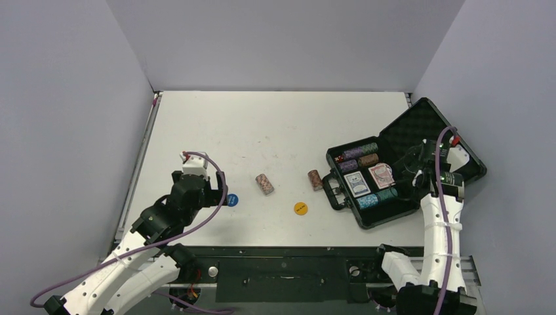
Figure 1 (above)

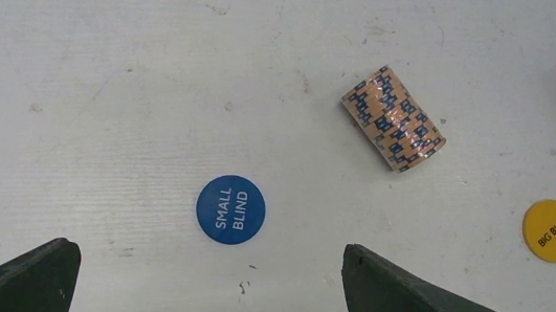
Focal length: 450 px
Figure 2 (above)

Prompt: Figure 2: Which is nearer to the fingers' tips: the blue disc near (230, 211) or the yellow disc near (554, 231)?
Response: That's the blue disc.

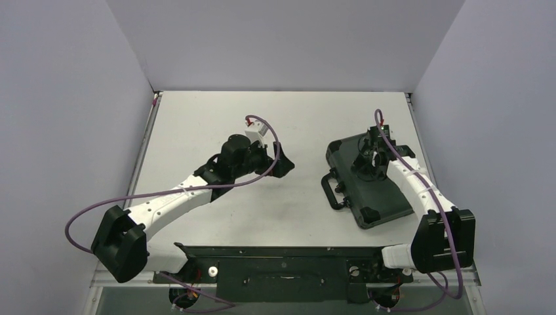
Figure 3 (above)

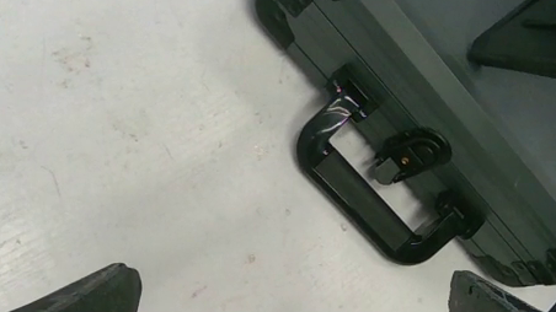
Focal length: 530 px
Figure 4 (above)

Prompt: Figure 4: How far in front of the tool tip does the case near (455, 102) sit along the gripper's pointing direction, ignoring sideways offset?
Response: Approx. 7.5 in.

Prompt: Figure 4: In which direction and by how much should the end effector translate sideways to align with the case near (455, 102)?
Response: It's 3.8 in right.

